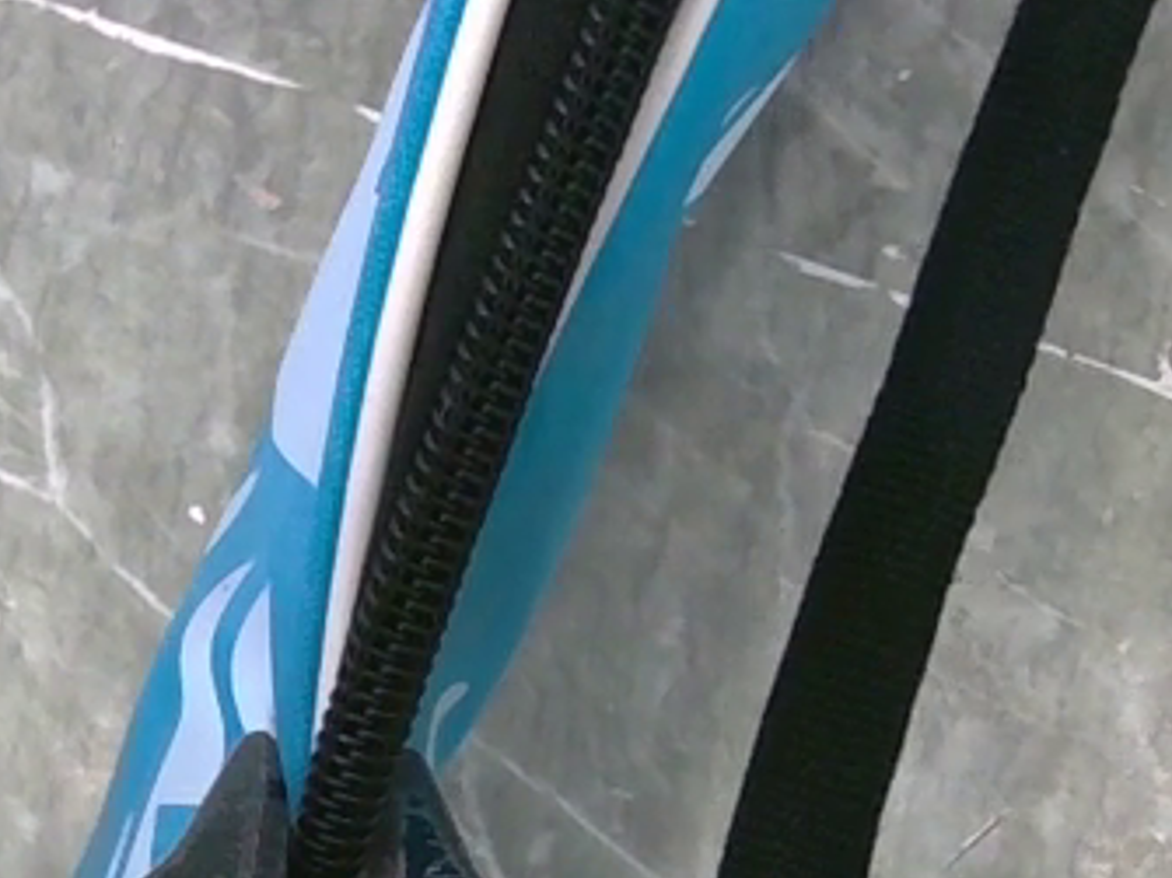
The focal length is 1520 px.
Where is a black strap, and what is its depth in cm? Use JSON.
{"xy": [834, 725], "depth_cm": 33.6}
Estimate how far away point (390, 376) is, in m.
0.11
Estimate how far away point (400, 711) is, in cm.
11.3
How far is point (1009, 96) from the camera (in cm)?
31.3
